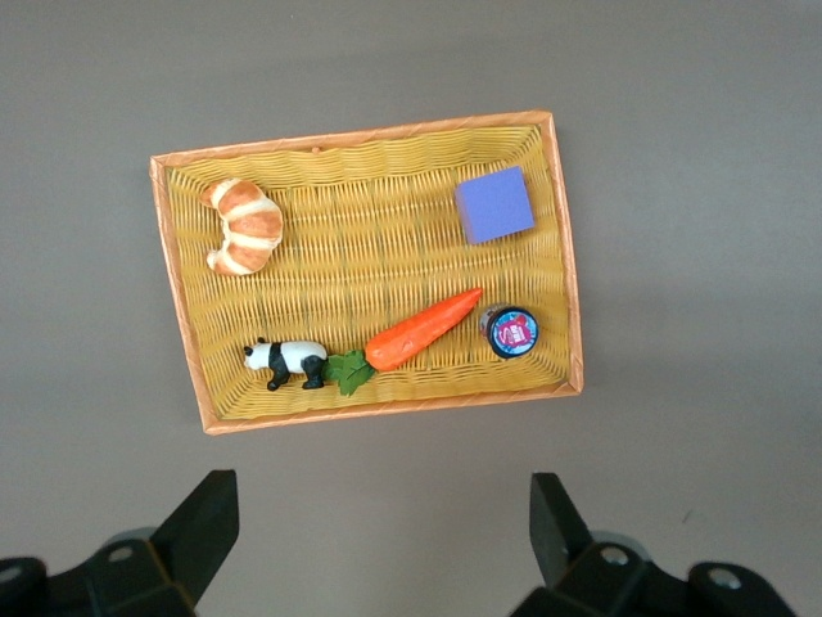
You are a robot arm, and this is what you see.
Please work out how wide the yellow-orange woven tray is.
10.9 in.
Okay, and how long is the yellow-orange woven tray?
15.6 in.
